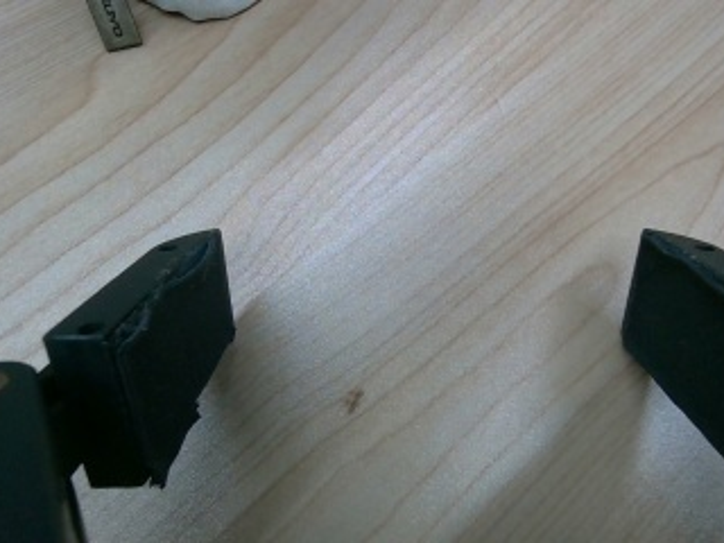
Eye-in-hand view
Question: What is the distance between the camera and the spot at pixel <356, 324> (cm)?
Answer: The depth is 10.6 cm.

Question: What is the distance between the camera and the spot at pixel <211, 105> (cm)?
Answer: The depth is 13.1 cm.

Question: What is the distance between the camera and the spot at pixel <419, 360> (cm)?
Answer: The depth is 10.2 cm.

